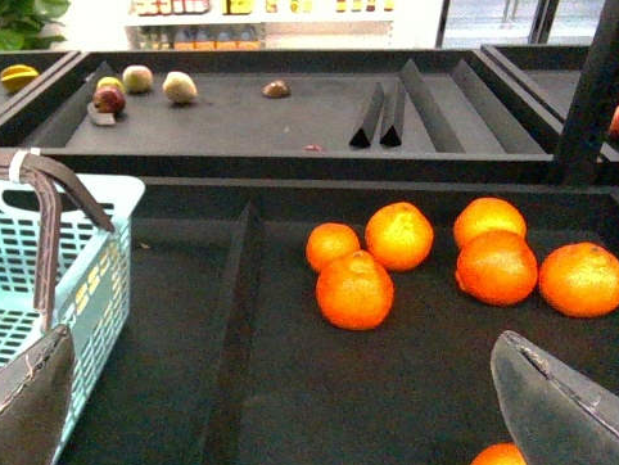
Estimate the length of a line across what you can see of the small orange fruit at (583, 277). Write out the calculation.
Actual span ≈ 9.3 cm
Opposite edges: (583, 243), (583, 316)
Span in pixels = 316 − 243 = 73 px
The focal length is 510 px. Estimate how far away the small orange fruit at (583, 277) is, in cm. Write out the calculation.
Depth = focal length × actual span / span in pixels = 510 × 9.3 / 73 = 65.0 cm
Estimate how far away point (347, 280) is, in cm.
62.6
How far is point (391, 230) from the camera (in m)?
0.716
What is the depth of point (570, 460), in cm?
8.0
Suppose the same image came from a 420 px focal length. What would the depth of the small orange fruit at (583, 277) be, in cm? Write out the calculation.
Depth = focal length × actual span / span in pixels = 420 × 9.3 / 73 = 53.5 cm
